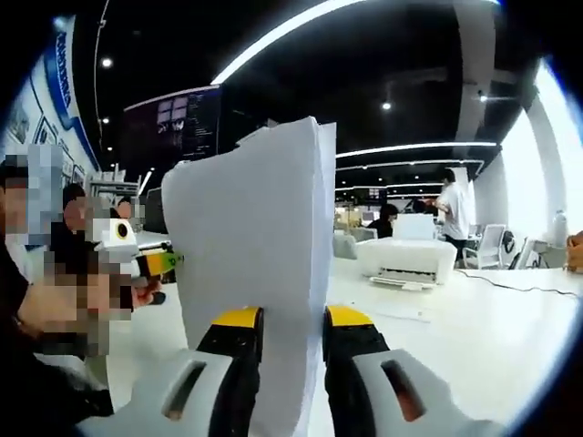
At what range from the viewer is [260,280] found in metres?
0.120

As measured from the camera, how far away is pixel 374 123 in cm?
295.4

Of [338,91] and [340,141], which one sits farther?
[340,141]

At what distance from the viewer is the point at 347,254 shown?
3.802ft

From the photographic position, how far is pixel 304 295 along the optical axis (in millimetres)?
101

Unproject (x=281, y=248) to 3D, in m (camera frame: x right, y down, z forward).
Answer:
(-0.006, 0.016, 0.110)

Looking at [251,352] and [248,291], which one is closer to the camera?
[251,352]

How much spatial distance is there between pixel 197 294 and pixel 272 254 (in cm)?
11.9

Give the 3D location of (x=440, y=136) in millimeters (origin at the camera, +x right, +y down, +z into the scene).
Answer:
(3057, -1753, 2776)

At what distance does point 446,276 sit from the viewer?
1.683 ft

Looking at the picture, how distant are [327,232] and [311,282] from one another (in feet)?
0.093

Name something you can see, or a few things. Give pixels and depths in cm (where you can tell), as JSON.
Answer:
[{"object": "printer", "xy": [405, 259], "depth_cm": 64.9}, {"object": "dark cable", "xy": [504, 286]}, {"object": "table", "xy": [474, 337]}]

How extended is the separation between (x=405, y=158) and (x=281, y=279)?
17.981 feet

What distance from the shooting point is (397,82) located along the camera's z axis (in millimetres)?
1817

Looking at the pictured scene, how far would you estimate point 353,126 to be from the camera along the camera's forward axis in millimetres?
3161

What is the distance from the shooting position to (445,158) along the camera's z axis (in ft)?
12.259

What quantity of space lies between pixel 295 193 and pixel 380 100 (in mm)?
3196

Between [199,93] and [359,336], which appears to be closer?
[359,336]
